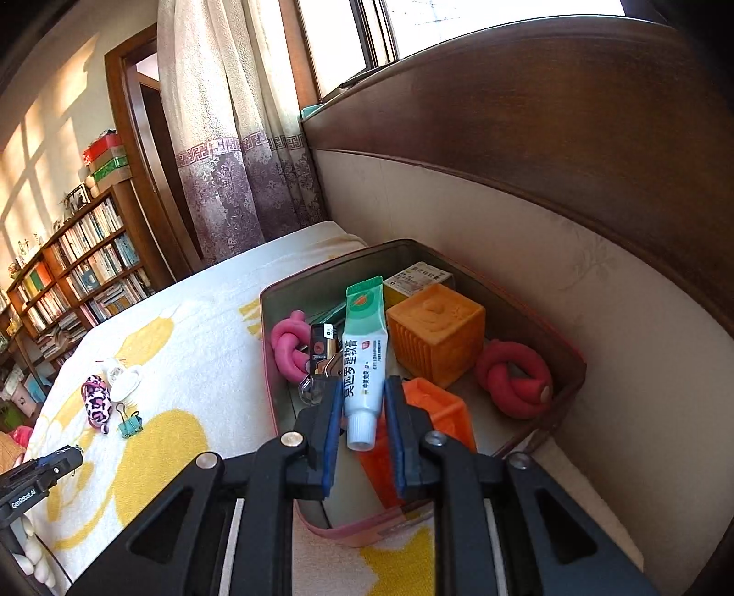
Q: Is distance camera to the spot at (330,282) smaller than 10 cm? Format: JSON
A: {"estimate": false}
Q: Distance from the spot at (150,440) to the spot at (330,282), in cm? Format: JSON
A: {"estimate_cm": 26.6}
Q: The spot at (352,313) is less than 11 cm from camera, true? Format: JSON
A: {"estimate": false}
Q: how far away is the spot at (570,291) from the camera in this shot
Report lengths in cm. Format: JSON
A: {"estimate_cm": 14.1}
Q: Tell me the distance from the viewpoint to the spot at (401,527). Report lengths in cm. Format: JSON
A: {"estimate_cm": 11.4}
Q: The spot at (518,284) further away than the spot at (246,236)? Format: JSON
A: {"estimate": false}
